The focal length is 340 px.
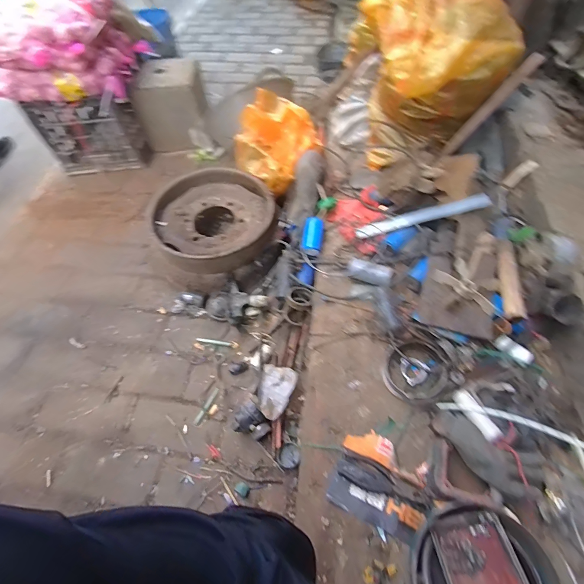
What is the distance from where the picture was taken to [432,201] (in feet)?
3.214

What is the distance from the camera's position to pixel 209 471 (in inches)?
31.70

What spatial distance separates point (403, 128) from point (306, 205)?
37.5 centimetres

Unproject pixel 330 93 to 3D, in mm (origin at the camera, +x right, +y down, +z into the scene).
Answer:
(156, -799, 1376)

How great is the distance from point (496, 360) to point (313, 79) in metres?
1.840

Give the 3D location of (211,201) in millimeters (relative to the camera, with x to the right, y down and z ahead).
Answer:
(-276, -312, 1176)

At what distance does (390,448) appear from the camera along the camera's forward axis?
2.164 ft

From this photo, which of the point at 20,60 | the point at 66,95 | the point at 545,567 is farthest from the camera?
the point at 66,95

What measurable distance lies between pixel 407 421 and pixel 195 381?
57.1 centimetres

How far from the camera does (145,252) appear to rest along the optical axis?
1219 millimetres

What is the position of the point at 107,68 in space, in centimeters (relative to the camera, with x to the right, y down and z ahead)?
(-65.3, -79.2, 121.2)

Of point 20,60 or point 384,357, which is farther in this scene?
point 20,60

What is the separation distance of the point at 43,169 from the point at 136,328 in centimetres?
109.0

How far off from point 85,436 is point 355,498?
0.703 meters

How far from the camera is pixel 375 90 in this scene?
1.130m

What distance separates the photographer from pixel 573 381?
0.677m

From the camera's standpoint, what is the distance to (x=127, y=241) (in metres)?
1.256

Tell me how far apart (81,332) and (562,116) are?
60.91 inches

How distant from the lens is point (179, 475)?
812 millimetres

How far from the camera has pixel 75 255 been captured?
4.090 feet

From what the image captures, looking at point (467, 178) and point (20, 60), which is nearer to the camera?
point (467, 178)

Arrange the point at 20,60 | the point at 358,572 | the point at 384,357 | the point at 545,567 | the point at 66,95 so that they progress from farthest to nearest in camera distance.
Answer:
the point at 66,95 > the point at 20,60 > the point at 384,357 > the point at 358,572 > the point at 545,567

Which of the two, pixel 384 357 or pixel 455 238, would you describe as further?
pixel 455 238
